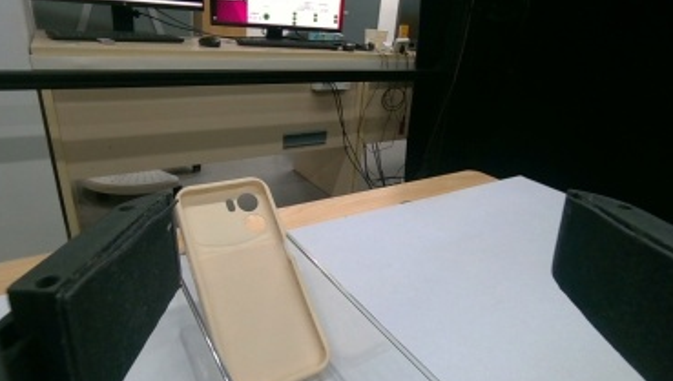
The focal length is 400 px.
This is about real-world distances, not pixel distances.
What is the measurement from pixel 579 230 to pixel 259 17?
1.857 m

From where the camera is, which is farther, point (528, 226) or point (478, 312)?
point (528, 226)

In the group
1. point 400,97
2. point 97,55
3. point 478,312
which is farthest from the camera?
point 400,97

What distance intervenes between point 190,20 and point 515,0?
4.427 ft

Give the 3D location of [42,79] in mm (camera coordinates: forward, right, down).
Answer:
(864, -670, -254)

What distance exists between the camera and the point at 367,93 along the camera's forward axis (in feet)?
5.801

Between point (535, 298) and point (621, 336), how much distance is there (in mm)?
374

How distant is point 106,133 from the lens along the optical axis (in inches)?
49.80

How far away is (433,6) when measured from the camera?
4.635 ft

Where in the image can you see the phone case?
(250,283)

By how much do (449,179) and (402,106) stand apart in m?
1.215

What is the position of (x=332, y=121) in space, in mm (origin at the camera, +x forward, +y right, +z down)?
(1725, -17, -304)

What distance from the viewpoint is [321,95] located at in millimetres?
1636

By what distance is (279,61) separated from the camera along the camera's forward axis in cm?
148.9

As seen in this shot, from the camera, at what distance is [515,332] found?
0.361 metres

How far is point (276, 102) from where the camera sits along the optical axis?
1.544 meters

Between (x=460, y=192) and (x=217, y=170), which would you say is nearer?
(x=460, y=192)

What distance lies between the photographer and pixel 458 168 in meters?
1.713
